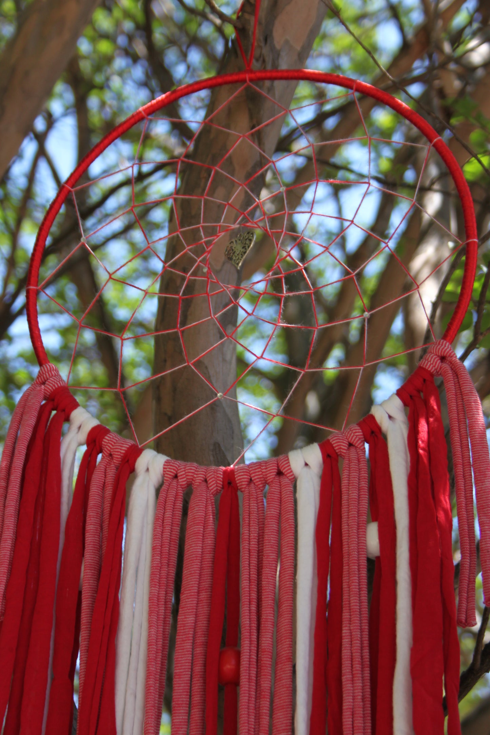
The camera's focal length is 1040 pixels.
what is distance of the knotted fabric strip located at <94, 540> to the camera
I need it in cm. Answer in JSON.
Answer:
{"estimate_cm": 67.0}
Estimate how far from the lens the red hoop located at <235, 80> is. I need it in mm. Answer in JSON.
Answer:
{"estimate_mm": 730}
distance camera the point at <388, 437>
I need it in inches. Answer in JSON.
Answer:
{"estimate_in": 26.0}
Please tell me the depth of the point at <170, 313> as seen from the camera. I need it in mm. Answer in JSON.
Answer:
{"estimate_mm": 844}
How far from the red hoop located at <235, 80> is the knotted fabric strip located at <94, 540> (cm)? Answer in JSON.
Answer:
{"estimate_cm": 33.2}
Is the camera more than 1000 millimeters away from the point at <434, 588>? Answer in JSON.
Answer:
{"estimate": false}
